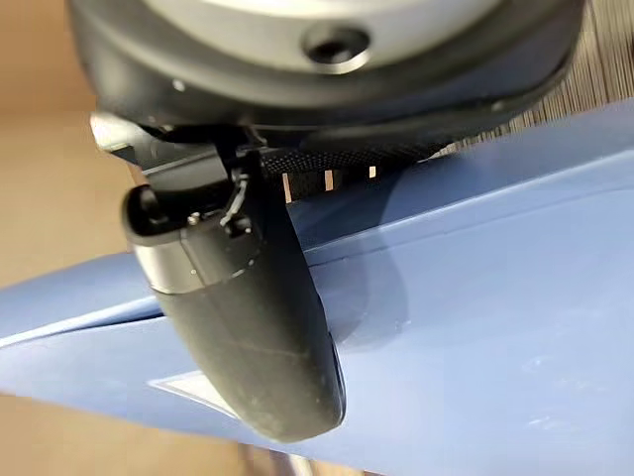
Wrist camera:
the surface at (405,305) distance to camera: 9 cm
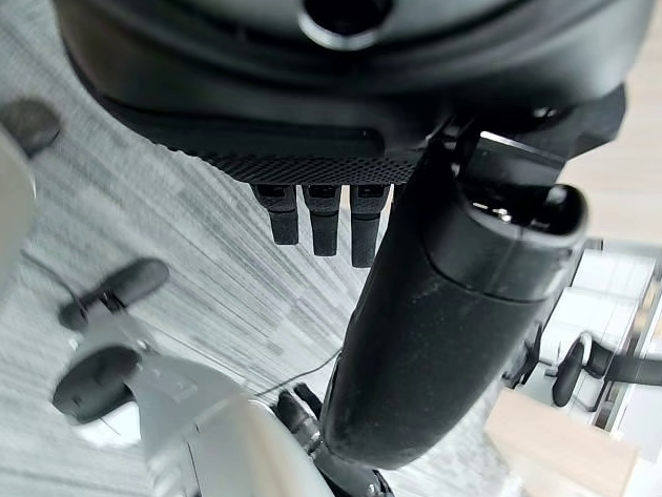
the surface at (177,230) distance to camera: 65 cm
